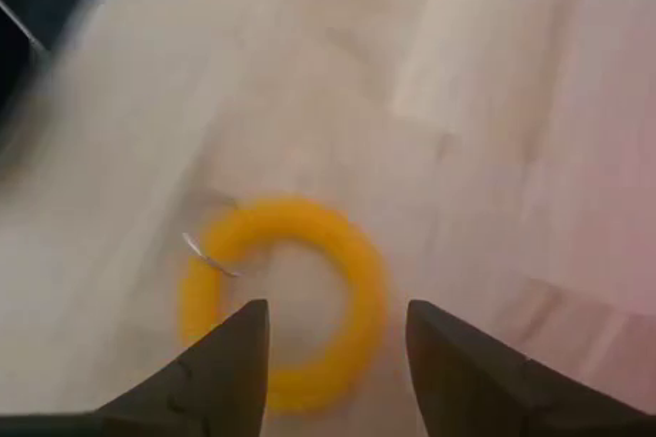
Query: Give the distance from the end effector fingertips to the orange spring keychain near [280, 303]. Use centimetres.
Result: 1.8
